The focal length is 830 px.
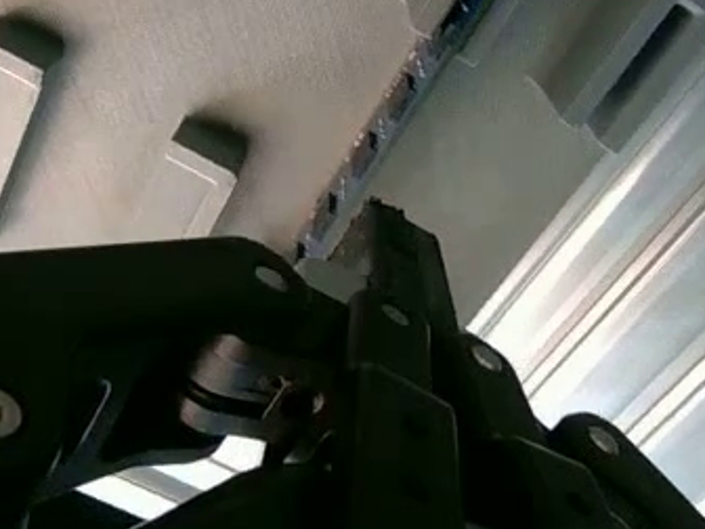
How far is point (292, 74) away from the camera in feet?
0.629

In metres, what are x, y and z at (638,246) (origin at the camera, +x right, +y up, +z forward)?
(0.074, 0.004, 0.217)

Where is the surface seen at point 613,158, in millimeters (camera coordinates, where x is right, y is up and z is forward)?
(63, 26, 206)

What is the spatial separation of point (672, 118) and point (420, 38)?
2.55 inches

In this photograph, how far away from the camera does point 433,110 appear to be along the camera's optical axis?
0.196m

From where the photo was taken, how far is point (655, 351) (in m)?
0.232

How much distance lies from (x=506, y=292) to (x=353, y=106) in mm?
66

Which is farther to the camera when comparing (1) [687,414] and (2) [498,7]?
(1) [687,414]

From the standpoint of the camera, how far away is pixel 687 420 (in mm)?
244

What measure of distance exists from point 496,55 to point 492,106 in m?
0.012

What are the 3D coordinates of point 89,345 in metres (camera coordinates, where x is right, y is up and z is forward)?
(-0.029, -0.009, 0.092)

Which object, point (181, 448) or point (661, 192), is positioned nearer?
point (181, 448)

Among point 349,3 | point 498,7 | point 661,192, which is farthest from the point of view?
point 661,192

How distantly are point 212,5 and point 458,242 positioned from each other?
0.081 meters

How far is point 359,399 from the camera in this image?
0.096 metres

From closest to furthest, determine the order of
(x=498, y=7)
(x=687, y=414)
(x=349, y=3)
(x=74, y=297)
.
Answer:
1. (x=74, y=297)
2. (x=498, y=7)
3. (x=349, y=3)
4. (x=687, y=414)

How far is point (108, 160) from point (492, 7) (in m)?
0.098

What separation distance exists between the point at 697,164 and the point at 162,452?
15.4 cm

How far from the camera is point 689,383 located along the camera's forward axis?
0.778 ft

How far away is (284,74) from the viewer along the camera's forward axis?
7.54 inches

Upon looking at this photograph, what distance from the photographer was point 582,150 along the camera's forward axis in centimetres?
20.0

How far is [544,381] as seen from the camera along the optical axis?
0.779 ft

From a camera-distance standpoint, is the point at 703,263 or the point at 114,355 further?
the point at 703,263
